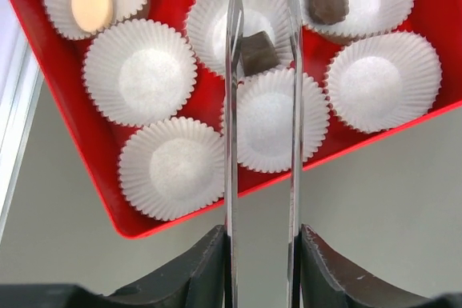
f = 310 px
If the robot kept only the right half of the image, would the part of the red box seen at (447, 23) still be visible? Yes.
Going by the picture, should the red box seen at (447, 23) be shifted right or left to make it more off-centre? Right.
